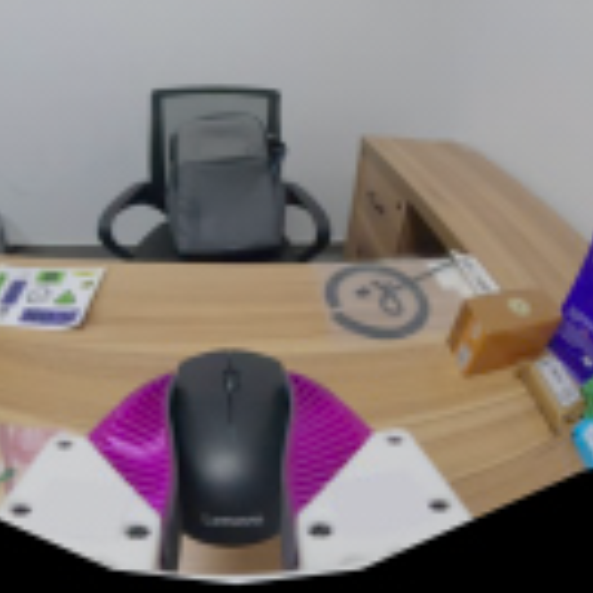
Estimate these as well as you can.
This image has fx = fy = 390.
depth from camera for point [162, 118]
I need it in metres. Relative to the camera, point [162, 118] sits at a depth of 1.073 m.
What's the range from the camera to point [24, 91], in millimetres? The estimated depth of point [24, 91] from the camera is 1192 mm.
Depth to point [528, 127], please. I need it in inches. The camera is separated from point [528, 127] by 39.0 in.
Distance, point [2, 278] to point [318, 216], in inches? The distance separating point [2, 278] and point [318, 216] is roughly 31.8 in.
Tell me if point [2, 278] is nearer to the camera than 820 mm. Yes.
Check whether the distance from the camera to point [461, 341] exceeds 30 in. No.
